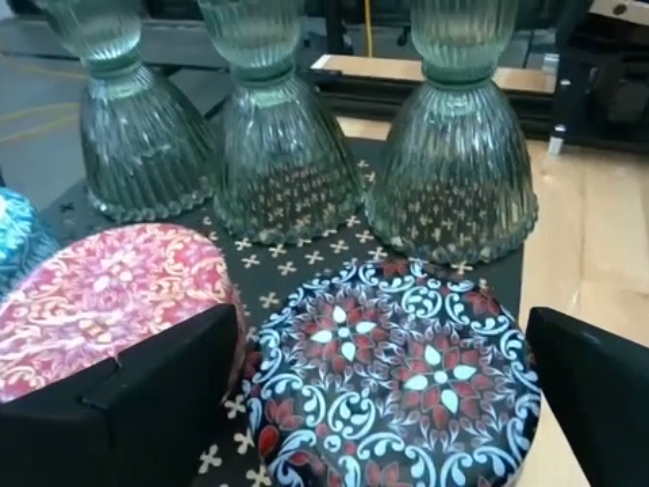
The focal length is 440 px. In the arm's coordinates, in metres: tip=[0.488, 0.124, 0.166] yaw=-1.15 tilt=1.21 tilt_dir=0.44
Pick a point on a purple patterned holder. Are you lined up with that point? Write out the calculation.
Purple patterned holder: pixel (396, 372)
Where the gripper would land, going straight down: (379, 324)
Error right in the picture ~ 0.003 m
Error up in the picture ~ -0.018 m
Picture right, in the arm's axes = (cos(yaw), sin(yaw)) = (cos(-1.15), sin(-1.15)) = (0.408, -0.913)
Picture up, in the arm's axes = (-sin(yaw), cos(yaw)) = (0.913, 0.408)
Move = error right * picture right + error up * picture up = 0.003 * (0.408, -0.913) + (-0.018) * (0.913, 0.408) = (-0.015, -0.010) m
Goal = tip + move = (0.488, 0.124) + (-0.015, -0.010) = (0.473, 0.114) m
Distance to move = sqrt((-0.015)**2 + (-0.010)**2) = 0.018 m
Lined up (within 0.02 m)? 0.018 < 0.02, so yes
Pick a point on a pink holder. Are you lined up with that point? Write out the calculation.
Pink holder: pixel (107, 305)
Where the gripper would land, going straight down: (379, 324)
Error right in the picture ~ -0.070 m
Error up in the picture ~ 0.005 m
Picture right, in the arm's axes = (cos(yaw), sin(yaw)) = (cos(-1.15), sin(-1.15)) = (0.408, -0.913)
Picture up, in the arm's axes = (-sin(yaw), cos(yaw)) = (0.913, 0.408)
Move = error right * picture right + error up * picture up = -0.070 * (0.408, -0.913) + 0.005 * (0.913, 0.408) = (-0.024, 0.066) m
Goal = tip + move = (0.488, 0.124) + (-0.024, 0.066) = (0.464, 0.190) m
Distance to move = sqrt((-0.024)**2 + 0.066**2) = 0.070 m
Lined up (within 0.02 m)? 0.070 >= 0.02, so no
